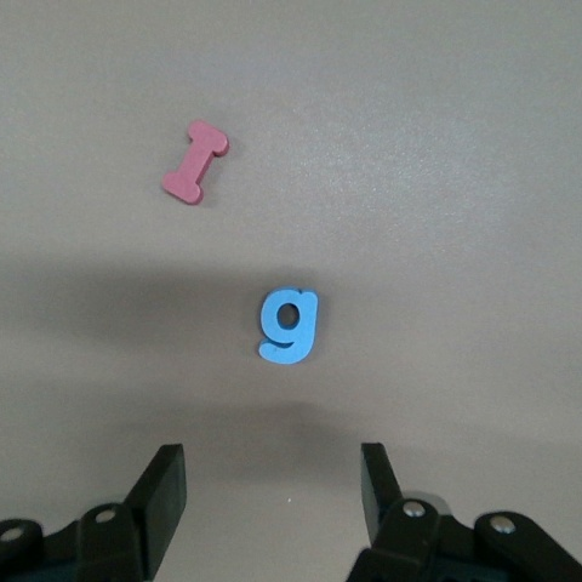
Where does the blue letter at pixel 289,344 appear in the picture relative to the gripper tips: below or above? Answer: Above.
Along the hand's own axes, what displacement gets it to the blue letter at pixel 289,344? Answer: 0.5 cm right, 3.3 cm up, 4.3 cm forward.
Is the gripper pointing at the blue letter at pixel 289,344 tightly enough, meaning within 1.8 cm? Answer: No.
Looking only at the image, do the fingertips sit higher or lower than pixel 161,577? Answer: Higher.
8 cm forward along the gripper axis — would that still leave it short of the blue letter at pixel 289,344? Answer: No.
